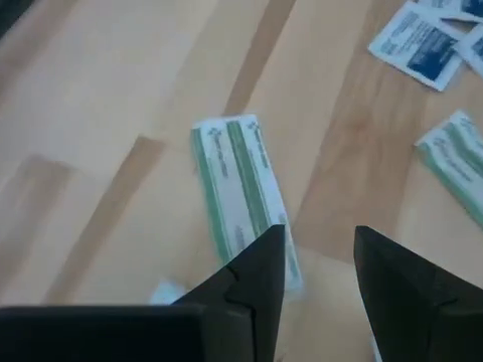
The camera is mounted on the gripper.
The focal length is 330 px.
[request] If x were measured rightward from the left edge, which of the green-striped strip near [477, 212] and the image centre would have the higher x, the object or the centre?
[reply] the object
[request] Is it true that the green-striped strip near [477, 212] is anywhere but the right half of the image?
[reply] no
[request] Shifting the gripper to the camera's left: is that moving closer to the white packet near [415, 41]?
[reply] no
